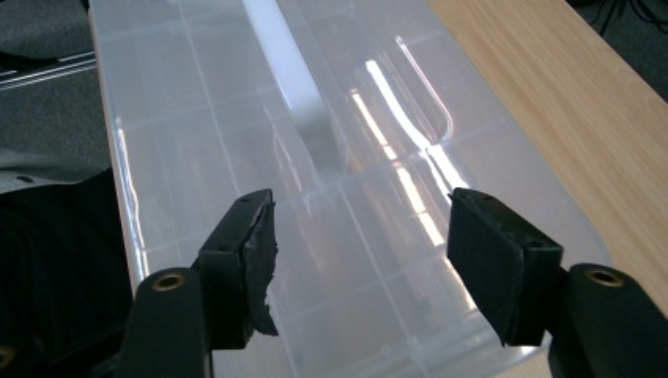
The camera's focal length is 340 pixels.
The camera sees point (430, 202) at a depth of 0.33 meters.
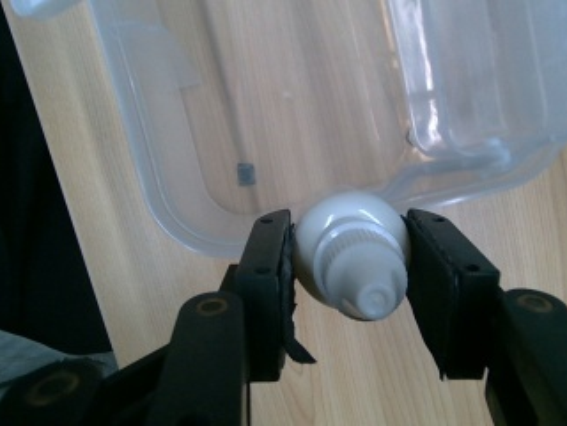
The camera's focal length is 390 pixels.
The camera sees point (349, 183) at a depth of 0.26 meters.
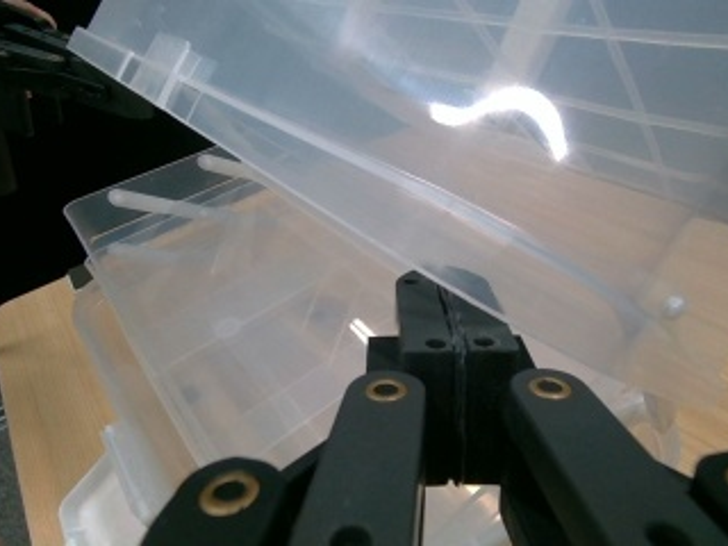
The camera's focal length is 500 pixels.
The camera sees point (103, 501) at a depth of 0.25 meters.
